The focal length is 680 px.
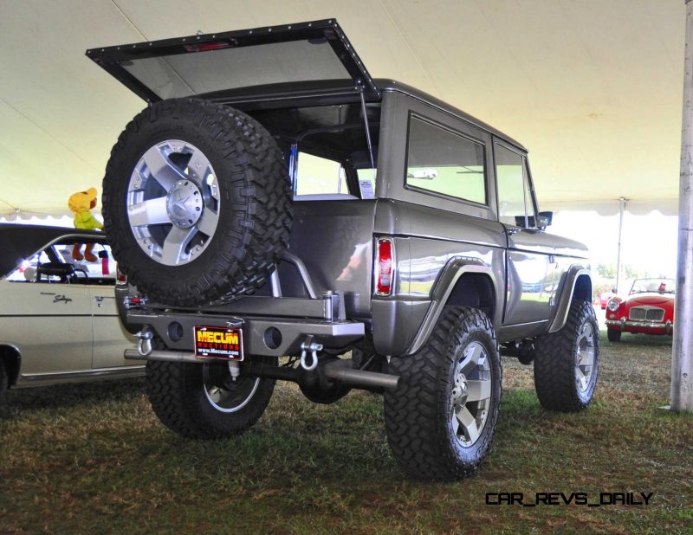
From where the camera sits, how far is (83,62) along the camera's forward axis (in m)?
10.7

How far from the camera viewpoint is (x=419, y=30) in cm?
938

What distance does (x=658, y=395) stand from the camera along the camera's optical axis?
6.40 meters

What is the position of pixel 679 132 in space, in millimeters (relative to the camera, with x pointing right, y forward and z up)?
(5326, 10898, 2154)

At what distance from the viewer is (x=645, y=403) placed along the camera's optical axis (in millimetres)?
5953

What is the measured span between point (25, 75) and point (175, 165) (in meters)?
9.52

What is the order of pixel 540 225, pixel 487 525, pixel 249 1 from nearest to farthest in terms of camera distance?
1. pixel 487 525
2. pixel 540 225
3. pixel 249 1

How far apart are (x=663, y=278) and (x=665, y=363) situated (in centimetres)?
461

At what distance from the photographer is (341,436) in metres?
4.56

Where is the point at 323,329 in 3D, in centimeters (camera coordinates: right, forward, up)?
(-10, 306, -28)

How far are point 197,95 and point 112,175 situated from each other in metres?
0.85

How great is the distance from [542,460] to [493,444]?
1.33ft

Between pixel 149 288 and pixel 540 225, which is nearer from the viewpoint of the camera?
pixel 149 288

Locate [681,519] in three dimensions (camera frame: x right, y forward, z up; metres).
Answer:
(1.56, 3.17, -1.18)

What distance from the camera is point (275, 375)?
3707mm

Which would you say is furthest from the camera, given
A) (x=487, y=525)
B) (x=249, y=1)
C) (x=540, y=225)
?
(x=249, y=1)

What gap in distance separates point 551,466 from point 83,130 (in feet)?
36.8

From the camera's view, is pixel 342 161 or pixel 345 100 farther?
pixel 342 161

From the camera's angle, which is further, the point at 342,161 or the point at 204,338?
the point at 342,161

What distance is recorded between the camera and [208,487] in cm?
351

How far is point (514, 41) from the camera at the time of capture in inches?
368

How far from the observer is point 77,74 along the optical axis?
1110 centimetres

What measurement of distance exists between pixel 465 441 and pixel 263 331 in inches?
52.8
